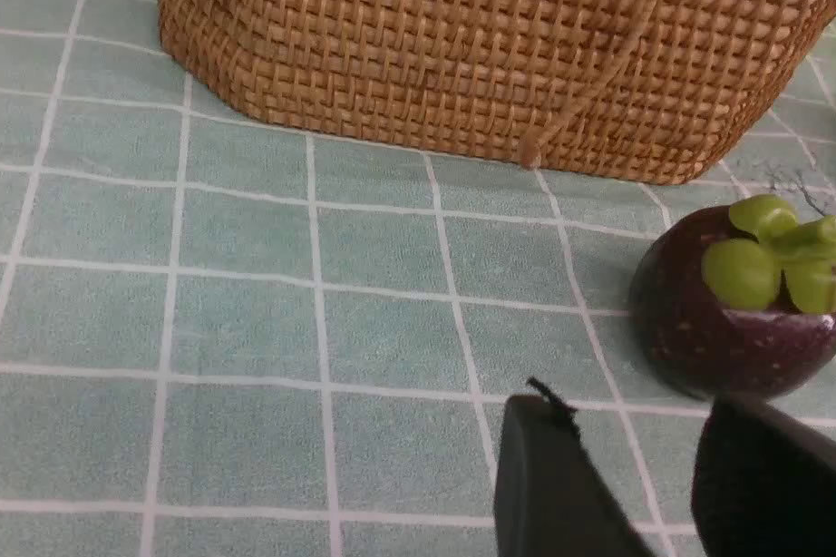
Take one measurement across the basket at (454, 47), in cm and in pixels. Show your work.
Physical span ≈ 25.1 cm
Opposite edges: (162, 47), (811, 47)
Span in the image = 811 - 162 = 649 px
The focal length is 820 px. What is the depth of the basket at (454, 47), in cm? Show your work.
Distance from the camera = focal length * physical span / span in the image = 820 * 25.1 / 649 = 31.7 cm
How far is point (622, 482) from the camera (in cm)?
25.0
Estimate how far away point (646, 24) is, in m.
0.284
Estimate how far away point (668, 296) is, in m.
0.258
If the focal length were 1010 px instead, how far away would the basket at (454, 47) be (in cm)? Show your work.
Distance from the camera = focal length * physical span / span in the image = 1010 * 25.1 / 649 = 39.1 cm
